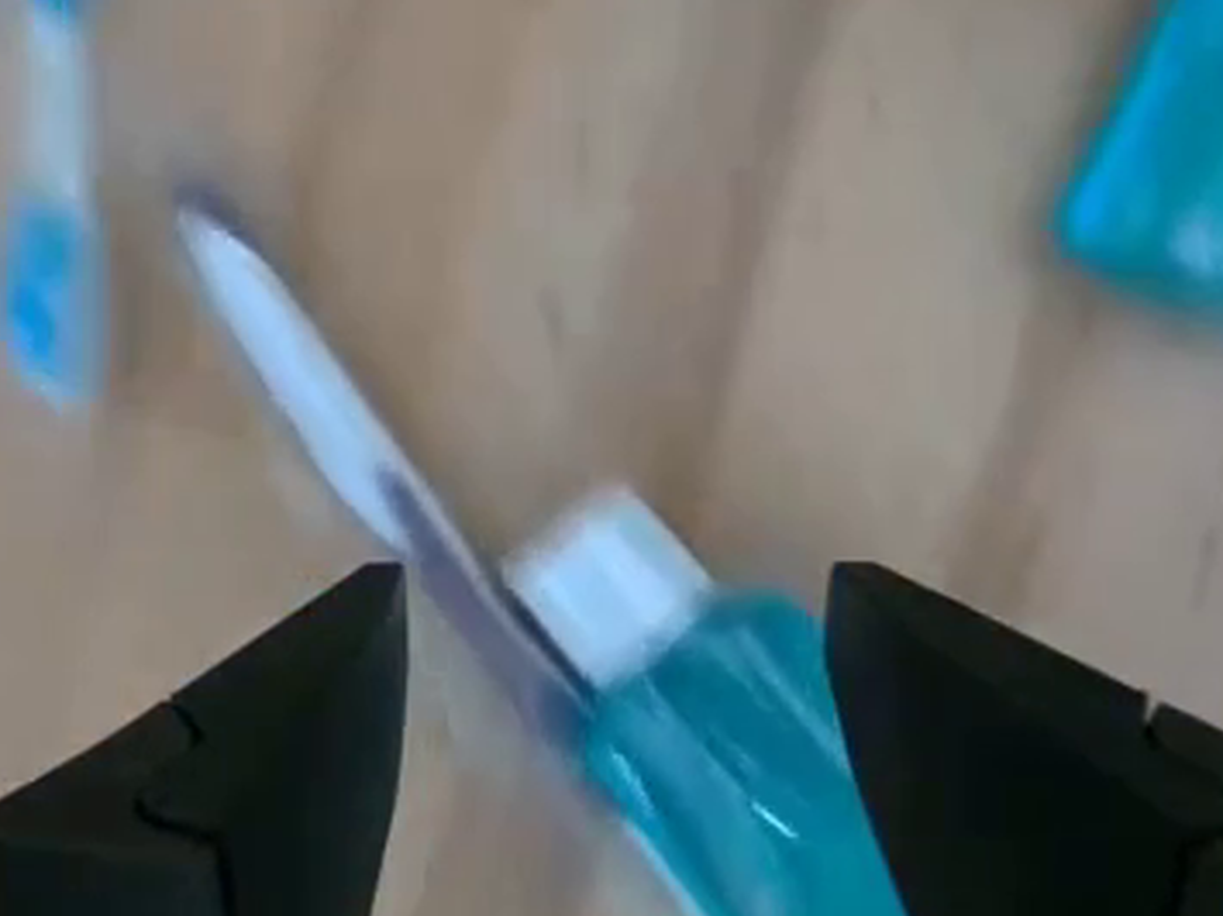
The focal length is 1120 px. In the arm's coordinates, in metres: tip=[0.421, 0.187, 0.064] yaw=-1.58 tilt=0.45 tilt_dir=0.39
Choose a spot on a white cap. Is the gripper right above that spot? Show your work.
White cap: at (608, 580)
Spot straight below the gripper: (645, 569)
Offset right in the picture ~ -0.005 m
Offset up in the picture ~ -0.001 m
Picture right, in the arm's axes = (cos(yaw), sin(yaw)) = (cos(-1.58), sin(-1.58)) = (-0.009, -1.000)
Picture up, in the arm's axes = (-sin(yaw), cos(yaw)) = (1.000, -0.009)
Move = offset right * picture right + offset up * picture up = -0.005 * (-0.009, -1.000) + (-0.001) * (1.000, -0.009) = (-0.001, 0.005) m
Target = tip + move = (0.421, 0.187) + (-0.001, 0.005) = (0.420, 0.192) m
Length of the move = sqrt((-0.001)**2 + 0.005**2) = 0.005 m
Lined up (within 0.02 m)? 0.005 < 0.02, so yes
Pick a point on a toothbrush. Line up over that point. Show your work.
Toothbrush: at (46, 304)
Spot straight below the gripper: (645, 569)
Offset right in the picture ~ -0.095 m
Offset up in the picture ~ 0.040 m
Picture right, in the arm's axes = (cos(yaw), sin(yaw)) = (cos(-1.58), sin(-1.58)) = (-0.009, -1.000)
Picture up, in the arm's axes = (-sin(yaw), cos(yaw)) = (1.000, -0.009)
Move = offset right * picture right + offset up * picture up = -0.095 * (-0.009, -1.000) + 0.040 * (1.000, -0.009) = (0.041, 0.095) m
Target = tip + move = (0.421, 0.187) + (0.041, 0.095) = (0.462, 0.282) m
Length of the move = sqrt(0.041**2 + 0.095**2) = 0.103 m
Lined up before the move (within 0.02 m)? 0.103 >= 0.02, so no
